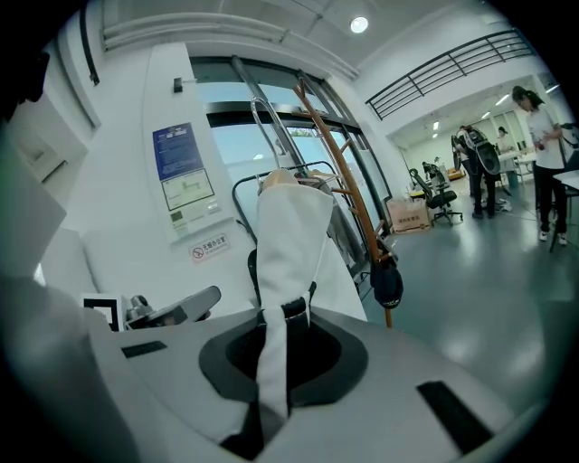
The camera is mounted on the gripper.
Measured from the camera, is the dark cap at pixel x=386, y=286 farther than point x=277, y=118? no
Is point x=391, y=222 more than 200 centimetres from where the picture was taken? yes
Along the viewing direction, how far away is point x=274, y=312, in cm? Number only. 8.3
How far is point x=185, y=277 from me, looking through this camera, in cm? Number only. 67.5
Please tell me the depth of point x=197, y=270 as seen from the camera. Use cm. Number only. 71.8
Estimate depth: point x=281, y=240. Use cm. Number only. 9.9
